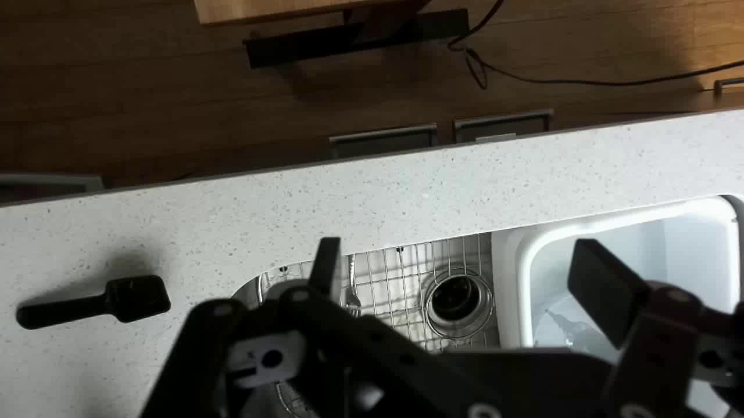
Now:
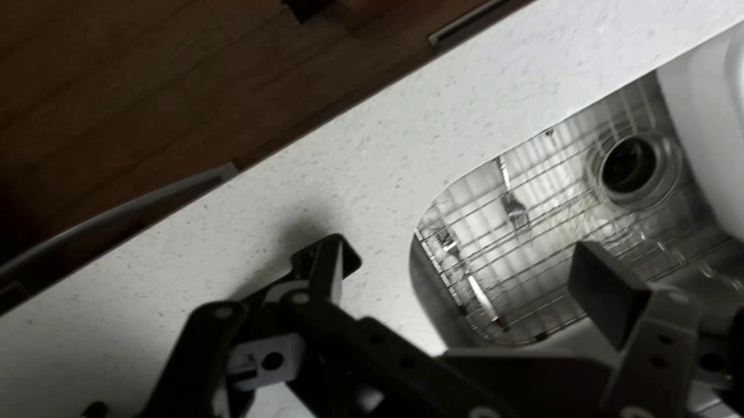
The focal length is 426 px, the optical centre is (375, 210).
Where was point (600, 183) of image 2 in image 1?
[428, 305]
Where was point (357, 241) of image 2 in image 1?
[177, 288]
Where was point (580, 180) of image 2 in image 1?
[415, 296]
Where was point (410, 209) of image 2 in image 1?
[234, 277]
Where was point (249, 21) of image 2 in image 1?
[207, 44]
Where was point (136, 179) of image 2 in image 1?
[23, 137]
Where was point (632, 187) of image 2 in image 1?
[454, 316]
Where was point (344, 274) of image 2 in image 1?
[151, 312]
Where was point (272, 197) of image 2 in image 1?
[115, 224]
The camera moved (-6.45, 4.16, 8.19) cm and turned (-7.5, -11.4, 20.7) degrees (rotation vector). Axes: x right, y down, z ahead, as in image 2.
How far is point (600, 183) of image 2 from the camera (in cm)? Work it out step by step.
In image 1: (428, 305)
Lens distortion: small
Corrected for the turn = (428, 305) rotated by (7.5, 11.4, -20.7) degrees = (536, 211)
Shift in x = 536 - 600 = -64 px
Pixels from centre = 536 - 375 = 161 px
Depth = (focal length · move right - pixels from centre · move ahead) / shift = (426 · (-6.45) - 161 · 8.19) / (-64) = (-2747.7 - 1318.59) / (-64) = -4066.29 / (-64) = 63.5 cm
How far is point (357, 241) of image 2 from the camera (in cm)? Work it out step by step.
In image 1: (177, 288)
Lens distortion: small
Corrected for the turn = (177, 288) rotated by (7.5, 11.4, -20.7) degrees = (301, 274)
Shift in x = 301 - 357 = -56 px
Pixels from centre = 301 - 375 = -74 px
Depth = (focal length · move right - pixels from centre · move ahead) / shift = (426 · (-6.45) - (-74) · 8.19) / (-56) = (-2747.7 - (-606.06)) / (-56) = -2141.64 / (-56) = 38.2 cm
